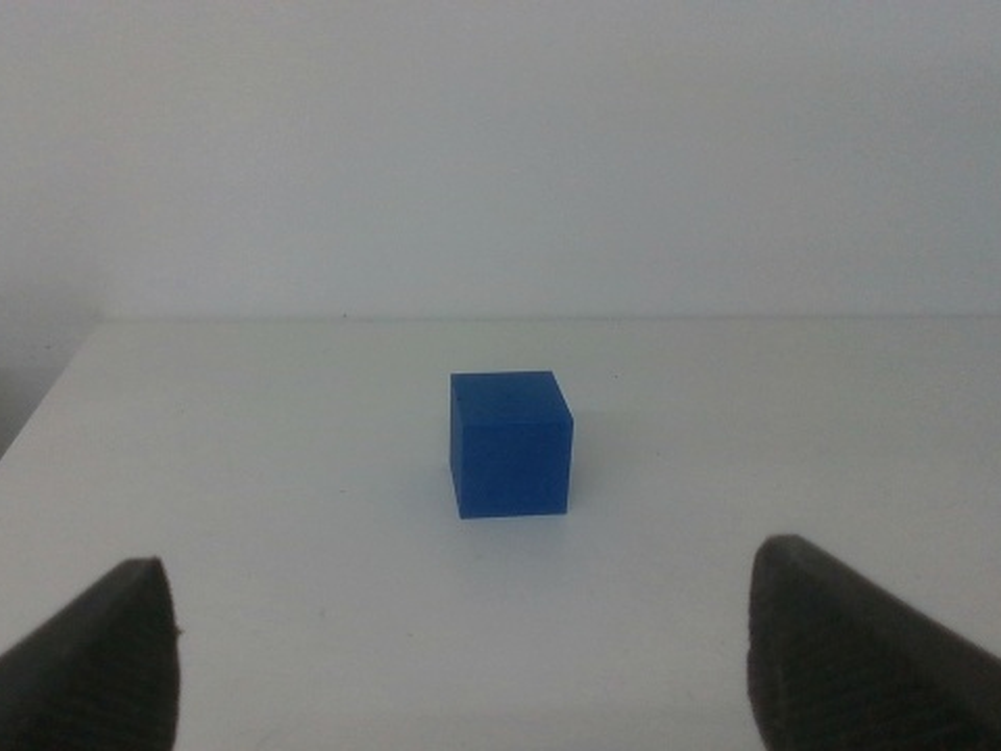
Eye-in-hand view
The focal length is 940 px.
I want to know how far the small dark blue matte cube is from the camera. (Unit: cm) A rough figure will do. Write numbers in words. forty-two centimetres
the small dark blue matte cube, width
(Unit: cm) A rough figure will do. Write numbers in words. five centimetres
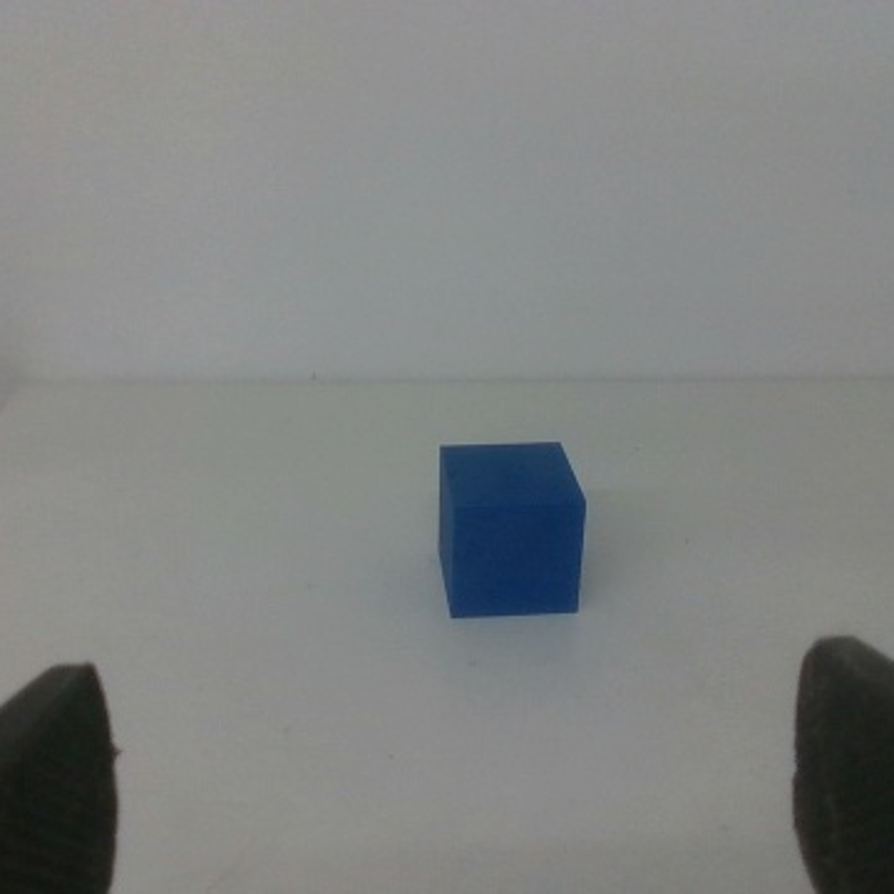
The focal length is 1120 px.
I want to know how far the blue cube is from the camera. (Unit: cm) A rough figure will do. Write numbers in words. forty-two centimetres
the blue cube, width
(Unit: cm) A rough figure will do. Write numbers in words. five centimetres
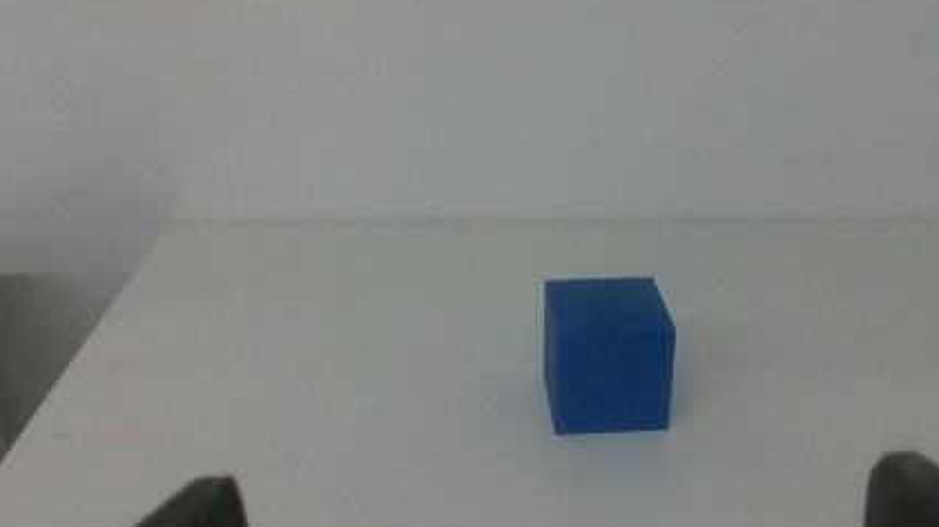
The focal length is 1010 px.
I want to know how far the blue cube is from the camera. (Unit: cm) A rough figure will do. Write numbers in words. forty-two centimetres
